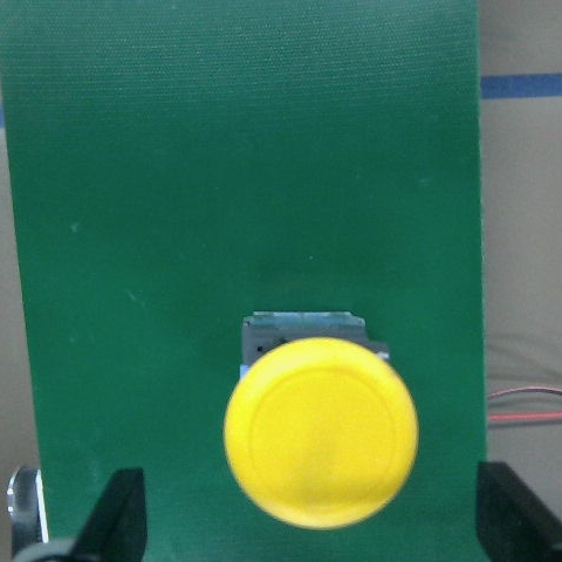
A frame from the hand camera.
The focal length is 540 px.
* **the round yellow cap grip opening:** 5 cm
